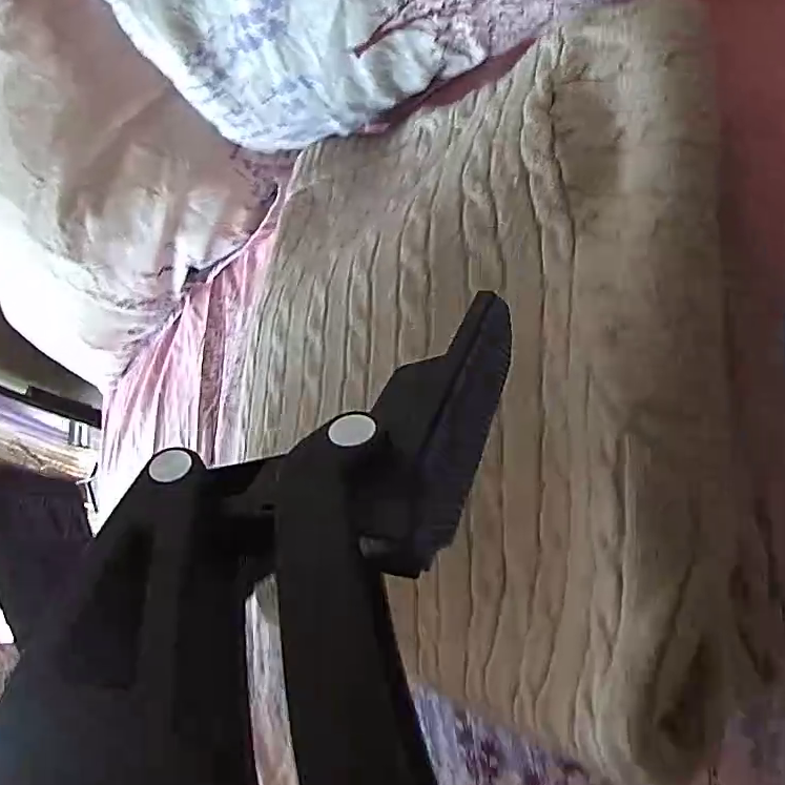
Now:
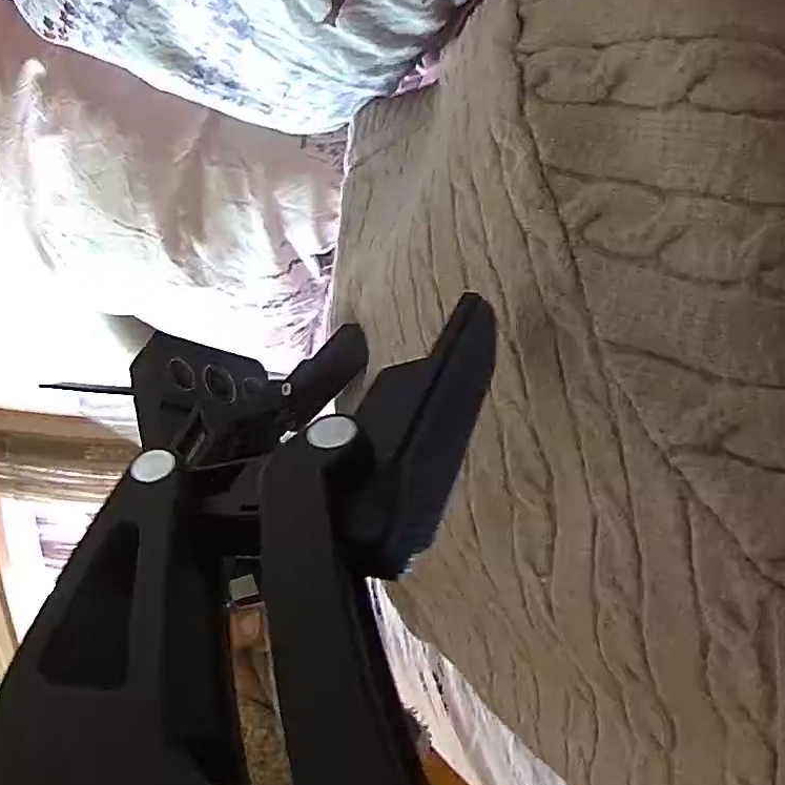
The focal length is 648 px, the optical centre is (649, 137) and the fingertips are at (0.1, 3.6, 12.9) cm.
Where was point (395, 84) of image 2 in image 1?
[357, 128]
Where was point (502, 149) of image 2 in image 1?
[531, 173]
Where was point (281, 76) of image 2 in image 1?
[276, 83]
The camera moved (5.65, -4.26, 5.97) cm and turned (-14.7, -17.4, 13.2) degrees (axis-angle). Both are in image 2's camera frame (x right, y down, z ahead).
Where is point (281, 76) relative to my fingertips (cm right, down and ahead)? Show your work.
In image 1: (276, 83)
Lens distortion: noticeable, but triangulation still works here
With the camera's turn undone = (276, 83) rotated by (14.7, 17.4, -13.2) degrees = (475, -14)
Disparity in x = 475 - 281 = 194 px
Pixels from centre = 475 - 649 = -174 px
Depth = (focal length * move right - pixels from centre * move ahead) / disparity = (648 * 5.65 - (-174) * 5.97) / 194 = (3661.2 - (-1038.78)) / 194 = 4699.98 / 194 = 24.2 cm
Right of the camera ≈ -15.6 cm
Down from the camera ≈ -2.6 cm
From the fingertips = (right, down, depth) - fingertips = (-15.6, -2.6, 24.2) - (0.1, 3.6, 12.9) = (-15.7, -6.2, 11.3) cm
Between the fingers? no
